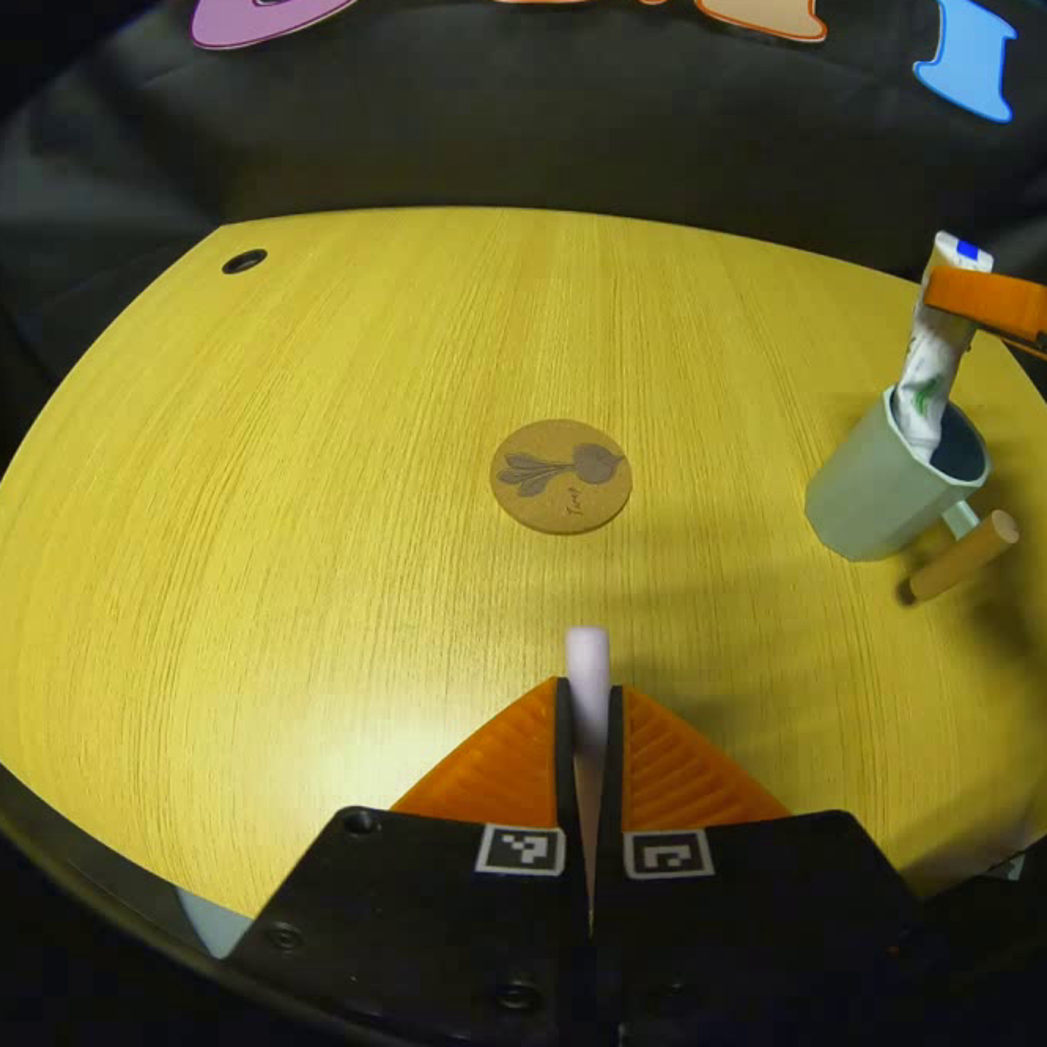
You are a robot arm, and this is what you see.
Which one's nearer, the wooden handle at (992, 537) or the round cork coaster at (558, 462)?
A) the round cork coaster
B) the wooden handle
B)
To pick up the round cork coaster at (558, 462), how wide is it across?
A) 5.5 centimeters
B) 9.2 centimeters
B)
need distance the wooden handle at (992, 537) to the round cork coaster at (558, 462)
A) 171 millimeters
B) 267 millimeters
B)
